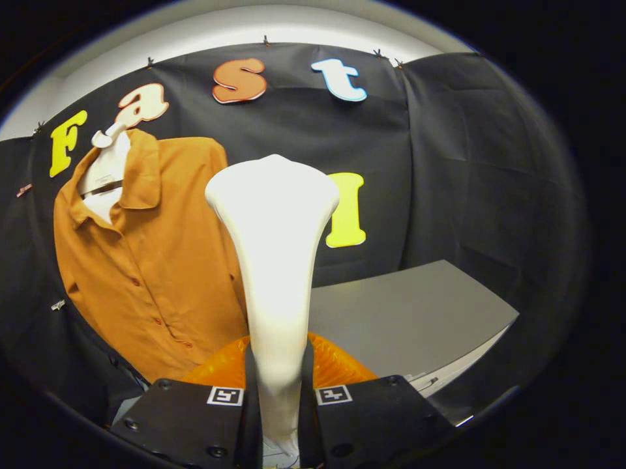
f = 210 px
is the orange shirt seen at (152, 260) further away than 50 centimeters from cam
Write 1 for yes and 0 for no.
0

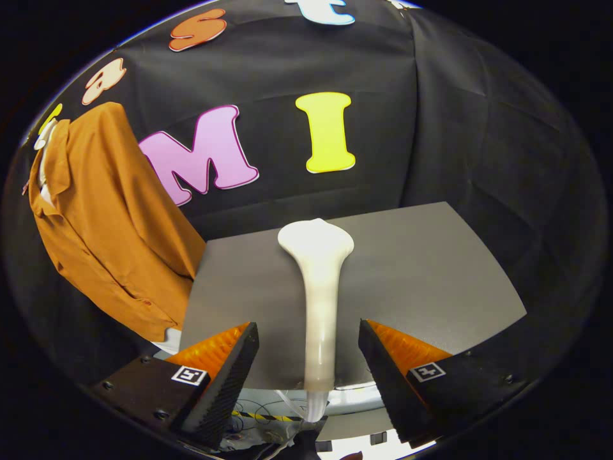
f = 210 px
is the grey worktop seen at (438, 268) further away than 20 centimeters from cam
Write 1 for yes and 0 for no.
1

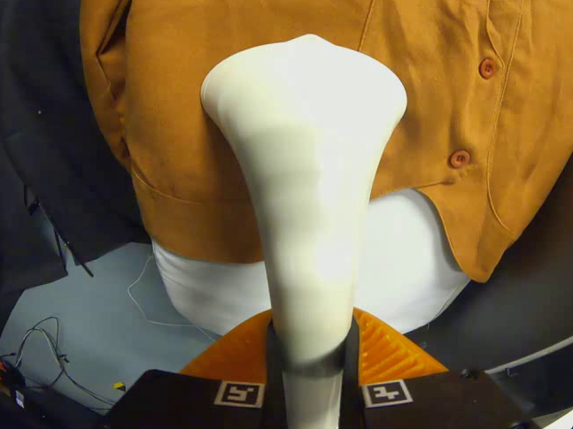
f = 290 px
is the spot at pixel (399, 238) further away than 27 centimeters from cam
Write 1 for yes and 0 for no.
0

